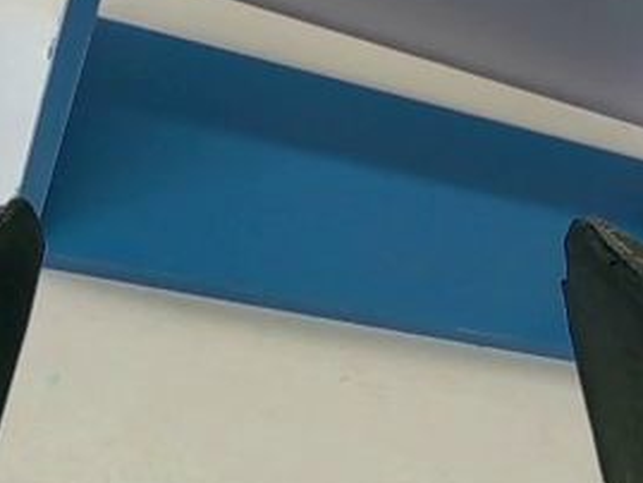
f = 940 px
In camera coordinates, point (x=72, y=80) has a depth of 398 mm.
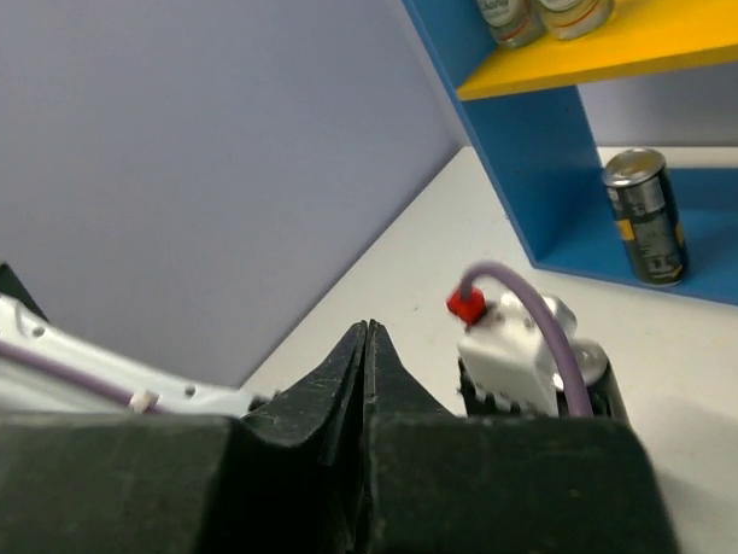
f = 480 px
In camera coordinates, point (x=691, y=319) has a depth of 473 mm.
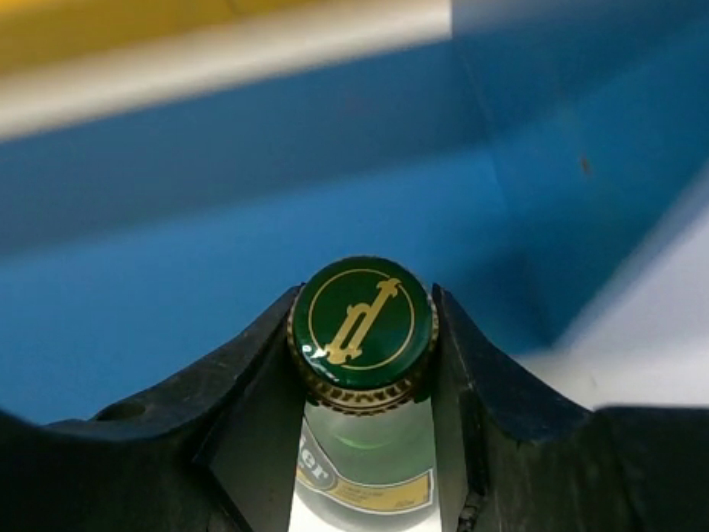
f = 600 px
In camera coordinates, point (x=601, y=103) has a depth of 171 mm.
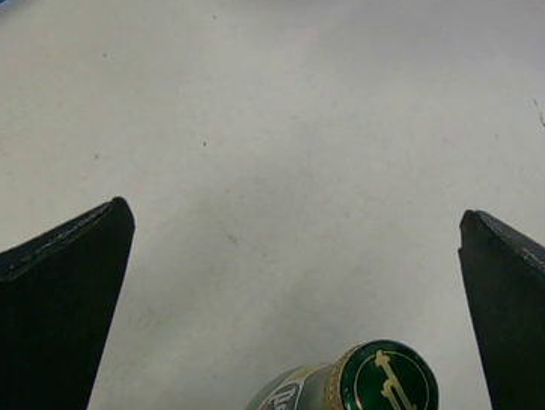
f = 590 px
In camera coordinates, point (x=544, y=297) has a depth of 92 mm.
